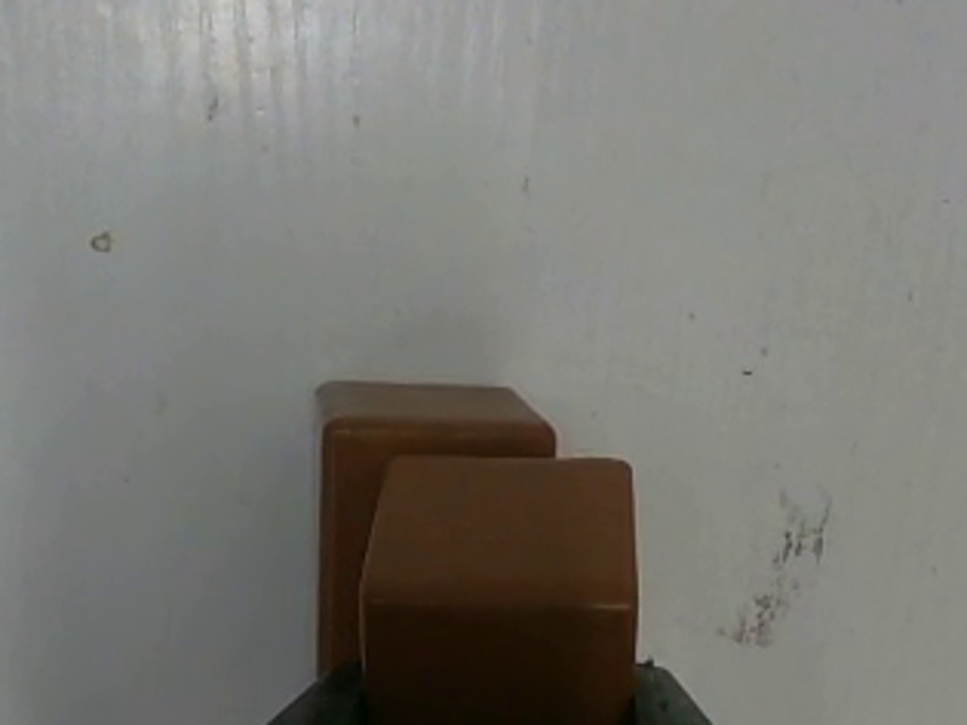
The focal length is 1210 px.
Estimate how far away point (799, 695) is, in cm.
20.6
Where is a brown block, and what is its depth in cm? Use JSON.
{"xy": [498, 655], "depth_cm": 12.8}
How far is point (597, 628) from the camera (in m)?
0.127
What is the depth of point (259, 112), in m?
0.160
